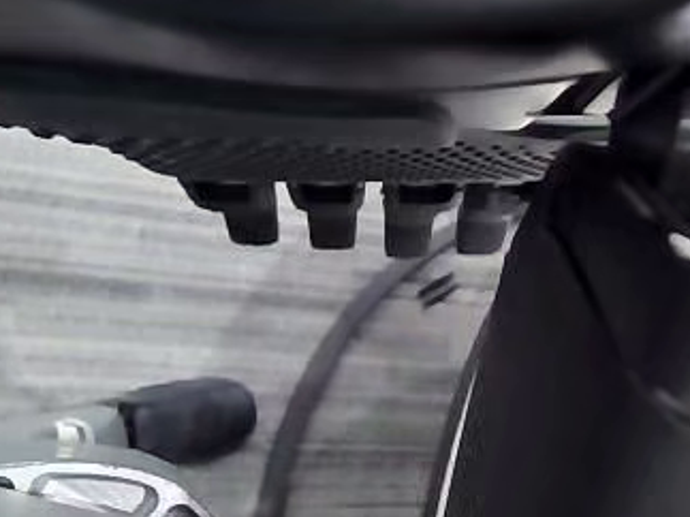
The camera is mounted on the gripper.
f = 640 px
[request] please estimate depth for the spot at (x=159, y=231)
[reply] 571 millimeters.
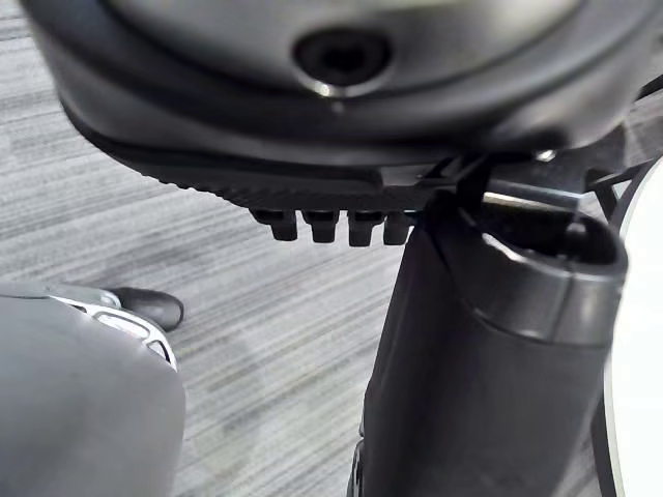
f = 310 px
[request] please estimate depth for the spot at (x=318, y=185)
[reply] 62 millimeters.
